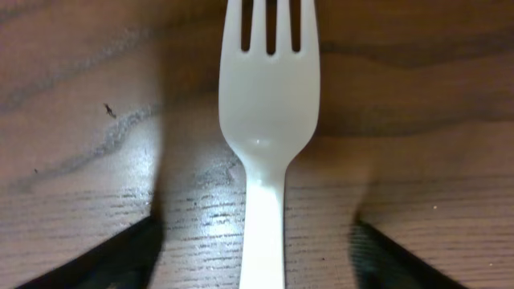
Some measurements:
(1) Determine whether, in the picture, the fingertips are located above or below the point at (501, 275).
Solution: Above
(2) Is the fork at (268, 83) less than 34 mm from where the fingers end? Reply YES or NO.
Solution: NO
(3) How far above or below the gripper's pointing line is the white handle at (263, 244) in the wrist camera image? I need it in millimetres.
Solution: Down by 3 mm
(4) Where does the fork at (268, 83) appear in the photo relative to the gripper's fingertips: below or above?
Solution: Above
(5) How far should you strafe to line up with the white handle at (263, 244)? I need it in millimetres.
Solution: Right by 3 mm
